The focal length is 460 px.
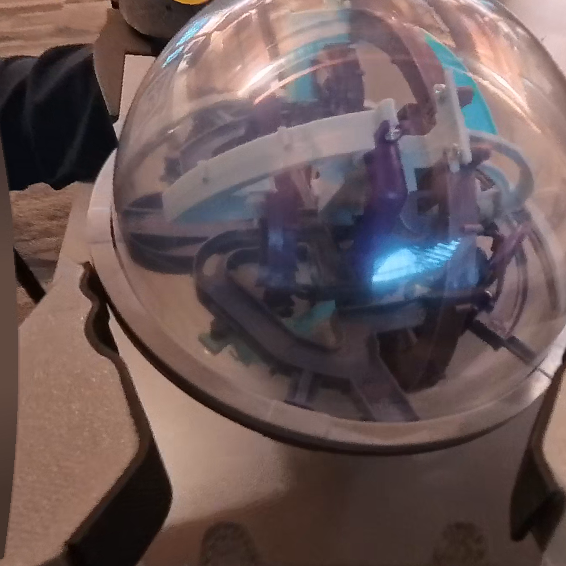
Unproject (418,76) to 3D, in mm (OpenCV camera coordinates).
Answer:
(34, -51, 109)

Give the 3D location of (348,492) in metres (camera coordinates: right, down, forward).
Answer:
(0.029, 0.088, 0.189)

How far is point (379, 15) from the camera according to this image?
0.382 ft

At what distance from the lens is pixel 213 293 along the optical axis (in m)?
0.113

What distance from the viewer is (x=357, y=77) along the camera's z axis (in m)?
0.110

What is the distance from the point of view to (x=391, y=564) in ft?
0.553

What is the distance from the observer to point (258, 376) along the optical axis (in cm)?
11.2

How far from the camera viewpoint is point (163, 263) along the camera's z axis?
0.118 meters

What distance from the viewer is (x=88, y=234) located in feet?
0.437

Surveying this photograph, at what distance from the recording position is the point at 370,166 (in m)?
0.104

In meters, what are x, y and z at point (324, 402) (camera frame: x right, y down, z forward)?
(0.011, 0.029, 0.109)

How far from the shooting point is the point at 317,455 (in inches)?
7.92
